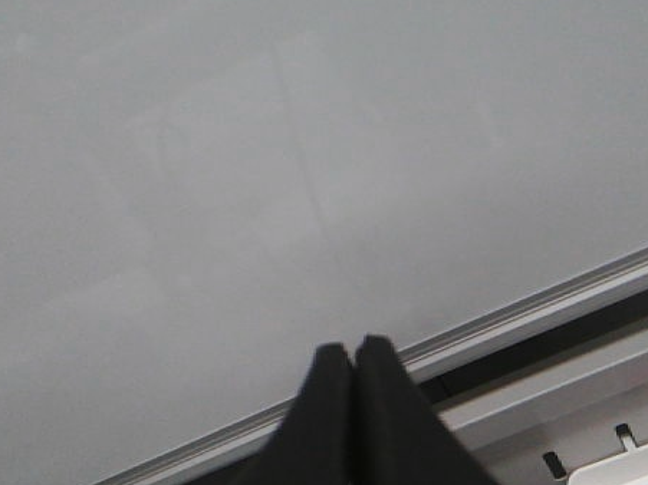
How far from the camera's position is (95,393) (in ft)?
1.11

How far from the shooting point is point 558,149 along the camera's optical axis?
0.28 meters

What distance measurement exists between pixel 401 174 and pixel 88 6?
0.13 meters

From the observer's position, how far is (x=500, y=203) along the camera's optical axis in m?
0.29

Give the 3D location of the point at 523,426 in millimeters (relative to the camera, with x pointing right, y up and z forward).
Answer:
(100, -92, 354)

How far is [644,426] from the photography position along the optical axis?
1.198 ft

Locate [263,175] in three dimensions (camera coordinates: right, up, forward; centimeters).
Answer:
(-2.4, 2.7, 28.1)

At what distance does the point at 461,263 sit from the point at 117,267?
14.7 cm

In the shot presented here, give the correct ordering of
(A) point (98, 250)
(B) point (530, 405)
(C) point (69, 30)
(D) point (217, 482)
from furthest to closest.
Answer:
(D) point (217, 482), (B) point (530, 405), (A) point (98, 250), (C) point (69, 30)

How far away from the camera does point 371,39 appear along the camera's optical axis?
0.25m

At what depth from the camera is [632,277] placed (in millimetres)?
304

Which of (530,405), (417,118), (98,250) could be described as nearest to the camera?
(417,118)

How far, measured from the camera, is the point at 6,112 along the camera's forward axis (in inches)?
10.42

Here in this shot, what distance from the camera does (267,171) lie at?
28.0 centimetres

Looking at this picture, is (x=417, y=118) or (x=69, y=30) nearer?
(x=69, y=30)

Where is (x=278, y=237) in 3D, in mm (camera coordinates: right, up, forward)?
(-19, 2, 295)

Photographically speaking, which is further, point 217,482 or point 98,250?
point 217,482

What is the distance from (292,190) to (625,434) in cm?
22.5

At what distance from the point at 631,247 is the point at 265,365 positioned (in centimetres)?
17.2

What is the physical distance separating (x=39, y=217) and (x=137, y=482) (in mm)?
153

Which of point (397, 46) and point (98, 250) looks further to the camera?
point (98, 250)

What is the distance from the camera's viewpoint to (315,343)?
32.6 centimetres

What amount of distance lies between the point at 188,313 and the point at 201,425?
0.07 meters
